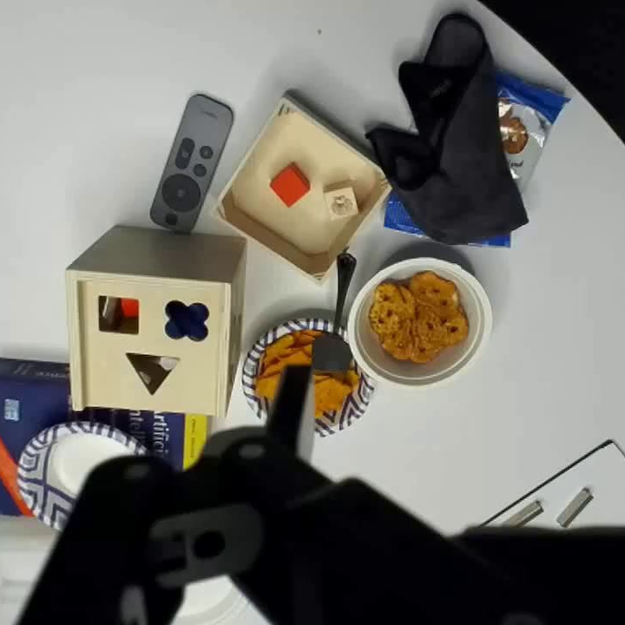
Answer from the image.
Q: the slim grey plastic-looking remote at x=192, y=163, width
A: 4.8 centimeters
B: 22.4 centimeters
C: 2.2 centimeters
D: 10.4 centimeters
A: A
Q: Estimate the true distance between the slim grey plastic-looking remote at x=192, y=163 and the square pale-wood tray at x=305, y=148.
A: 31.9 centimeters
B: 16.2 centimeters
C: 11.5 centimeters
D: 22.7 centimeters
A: C
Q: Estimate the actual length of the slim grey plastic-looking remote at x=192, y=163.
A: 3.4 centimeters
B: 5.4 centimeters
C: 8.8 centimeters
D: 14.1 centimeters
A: D
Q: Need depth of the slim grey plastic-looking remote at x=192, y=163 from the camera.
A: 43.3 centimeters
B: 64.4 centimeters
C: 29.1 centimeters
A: B
